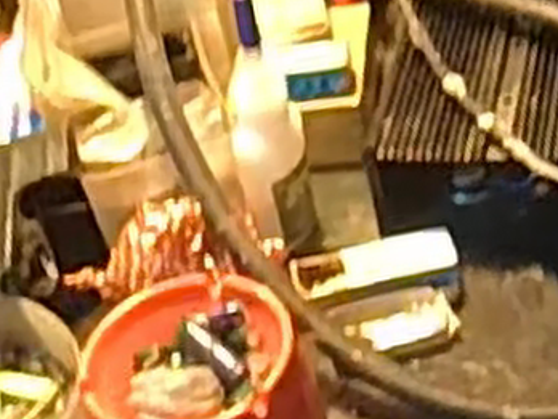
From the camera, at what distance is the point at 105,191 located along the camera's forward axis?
0.545 m

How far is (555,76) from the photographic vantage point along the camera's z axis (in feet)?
1.743

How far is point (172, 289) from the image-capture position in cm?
49.9

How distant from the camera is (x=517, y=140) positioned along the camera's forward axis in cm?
49.6

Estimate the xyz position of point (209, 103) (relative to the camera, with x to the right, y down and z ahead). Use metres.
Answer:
(-0.029, -0.045, 0.539)

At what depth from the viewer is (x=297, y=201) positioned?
55.0cm

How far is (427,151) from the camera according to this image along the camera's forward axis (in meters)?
0.516

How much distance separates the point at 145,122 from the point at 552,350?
19.6cm

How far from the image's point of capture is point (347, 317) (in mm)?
525

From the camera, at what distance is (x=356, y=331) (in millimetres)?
521

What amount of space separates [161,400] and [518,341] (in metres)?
0.145

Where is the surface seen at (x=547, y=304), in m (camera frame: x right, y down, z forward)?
(0.112, 0.039, 0.517)

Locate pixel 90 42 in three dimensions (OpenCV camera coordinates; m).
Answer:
(-0.091, -0.082, 0.623)

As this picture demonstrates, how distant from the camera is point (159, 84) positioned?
0.520 meters
